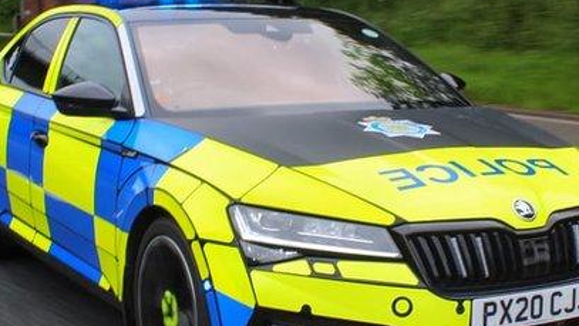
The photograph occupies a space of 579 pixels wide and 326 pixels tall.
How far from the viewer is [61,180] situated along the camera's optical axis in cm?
529

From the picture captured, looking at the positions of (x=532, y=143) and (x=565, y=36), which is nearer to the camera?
(x=532, y=143)

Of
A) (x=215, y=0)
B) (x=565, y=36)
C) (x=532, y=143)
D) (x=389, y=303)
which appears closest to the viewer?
(x=389, y=303)

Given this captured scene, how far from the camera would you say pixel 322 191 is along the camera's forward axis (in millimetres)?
3826

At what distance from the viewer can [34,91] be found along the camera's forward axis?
5998 millimetres

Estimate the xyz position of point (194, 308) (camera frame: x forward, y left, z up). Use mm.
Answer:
(4044, 323, -495)

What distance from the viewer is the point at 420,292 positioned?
366 cm

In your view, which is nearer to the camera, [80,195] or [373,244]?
[373,244]

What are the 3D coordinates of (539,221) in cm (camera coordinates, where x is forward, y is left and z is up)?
(381, -82, -19)

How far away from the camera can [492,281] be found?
3729 mm

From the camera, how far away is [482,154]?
4.21m

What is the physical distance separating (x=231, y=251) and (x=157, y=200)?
53 cm

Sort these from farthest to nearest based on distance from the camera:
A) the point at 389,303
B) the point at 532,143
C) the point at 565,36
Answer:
the point at 565,36, the point at 532,143, the point at 389,303

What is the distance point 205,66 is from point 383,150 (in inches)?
44.7

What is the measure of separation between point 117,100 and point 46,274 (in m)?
1.93

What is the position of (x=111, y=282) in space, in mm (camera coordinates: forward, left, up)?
(4764, 710, -478)

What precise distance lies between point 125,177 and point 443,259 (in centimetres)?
143

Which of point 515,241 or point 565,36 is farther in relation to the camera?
point 565,36

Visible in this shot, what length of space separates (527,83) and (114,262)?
40.2ft

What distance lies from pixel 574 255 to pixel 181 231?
135 centimetres

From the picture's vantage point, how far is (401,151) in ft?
13.7

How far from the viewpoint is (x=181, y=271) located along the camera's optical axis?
4180mm

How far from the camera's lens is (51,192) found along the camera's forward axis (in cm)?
544
